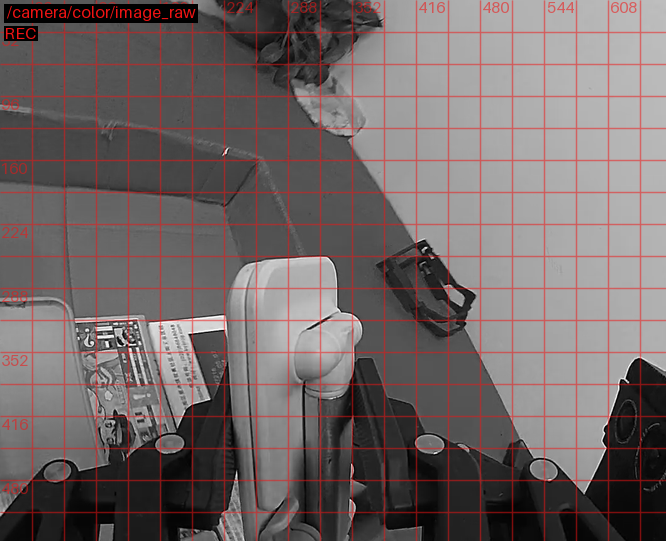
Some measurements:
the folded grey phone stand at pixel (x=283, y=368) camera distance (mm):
99
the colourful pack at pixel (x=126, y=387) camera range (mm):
190
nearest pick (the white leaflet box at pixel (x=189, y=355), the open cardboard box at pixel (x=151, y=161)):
white leaflet box
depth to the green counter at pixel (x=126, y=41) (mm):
485
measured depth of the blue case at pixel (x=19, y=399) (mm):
141
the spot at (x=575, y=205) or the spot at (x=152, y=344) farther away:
spot at (x=575, y=205)
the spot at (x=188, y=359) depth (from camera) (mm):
228
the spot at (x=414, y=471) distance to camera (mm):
76
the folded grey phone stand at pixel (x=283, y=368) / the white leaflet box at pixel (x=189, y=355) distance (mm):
154
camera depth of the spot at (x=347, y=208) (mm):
608
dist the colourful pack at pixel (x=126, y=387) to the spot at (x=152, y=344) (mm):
34
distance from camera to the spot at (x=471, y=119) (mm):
632
